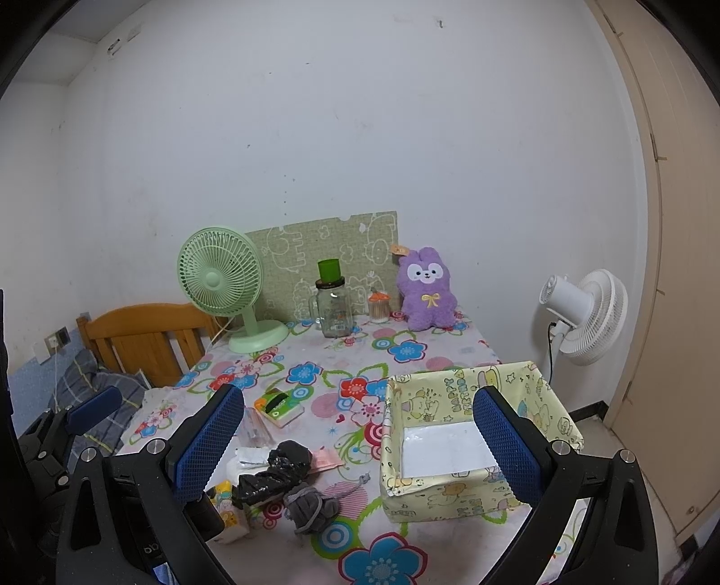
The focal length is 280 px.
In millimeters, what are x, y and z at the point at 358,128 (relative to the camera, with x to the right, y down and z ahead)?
(1, -482, 630)

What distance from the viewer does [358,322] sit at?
0.749 metres

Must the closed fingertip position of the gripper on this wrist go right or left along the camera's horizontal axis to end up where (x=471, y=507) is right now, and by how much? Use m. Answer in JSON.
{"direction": "right", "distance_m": 0.111}

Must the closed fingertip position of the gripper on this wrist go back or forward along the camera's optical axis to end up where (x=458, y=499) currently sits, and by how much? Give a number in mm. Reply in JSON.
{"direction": "forward", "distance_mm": 67}

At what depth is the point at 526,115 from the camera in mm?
567

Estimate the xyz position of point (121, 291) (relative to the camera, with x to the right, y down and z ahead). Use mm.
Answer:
(-954, -68, 815)

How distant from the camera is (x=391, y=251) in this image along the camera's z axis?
737 millimetres

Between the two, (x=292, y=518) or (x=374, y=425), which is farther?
(x=374, y=425)

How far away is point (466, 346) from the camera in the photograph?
0.556 m

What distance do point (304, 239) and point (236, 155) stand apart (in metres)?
0.336

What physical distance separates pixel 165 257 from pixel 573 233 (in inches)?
53.81

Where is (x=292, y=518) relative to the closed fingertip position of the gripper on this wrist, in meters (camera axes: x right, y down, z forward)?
(-0.070, 0.185, 0.096)

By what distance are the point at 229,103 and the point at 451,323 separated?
35.26 inches

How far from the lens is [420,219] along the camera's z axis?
0.713 m

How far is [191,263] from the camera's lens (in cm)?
54.0

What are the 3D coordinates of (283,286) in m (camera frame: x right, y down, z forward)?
(-0.218, -0.065, 0.796)

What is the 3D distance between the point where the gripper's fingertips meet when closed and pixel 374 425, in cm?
29.3

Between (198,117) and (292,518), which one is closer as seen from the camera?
(292,518)

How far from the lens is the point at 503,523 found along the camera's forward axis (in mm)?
197

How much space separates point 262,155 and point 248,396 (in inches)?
24.71

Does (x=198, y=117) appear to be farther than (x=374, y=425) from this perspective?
Yes

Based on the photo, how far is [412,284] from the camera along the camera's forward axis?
2.198 ft

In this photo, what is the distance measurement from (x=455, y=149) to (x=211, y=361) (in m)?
0.860

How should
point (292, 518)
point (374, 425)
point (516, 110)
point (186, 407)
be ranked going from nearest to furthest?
point (292, 518)
point (374, 425)
point (186, 407)
point (516, 110)

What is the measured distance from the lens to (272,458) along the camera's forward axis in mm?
275

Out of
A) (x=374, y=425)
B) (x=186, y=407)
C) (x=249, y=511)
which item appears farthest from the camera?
(x=186, y=407)

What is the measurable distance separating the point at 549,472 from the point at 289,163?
0.797 metres
